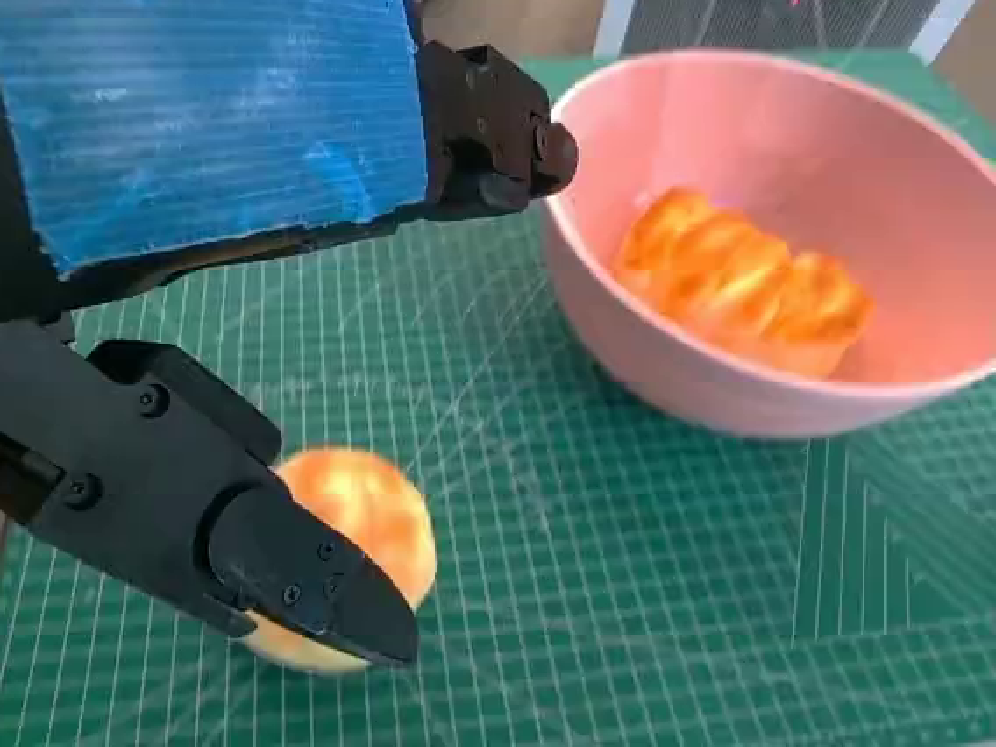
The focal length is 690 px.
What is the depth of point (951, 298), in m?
0.273
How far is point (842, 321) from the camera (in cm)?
26.7
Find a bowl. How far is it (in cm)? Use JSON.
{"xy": [833, 167], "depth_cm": 32.5}
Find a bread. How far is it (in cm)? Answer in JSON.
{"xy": [782, 309], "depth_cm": 26.6}
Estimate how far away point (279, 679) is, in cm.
24.1
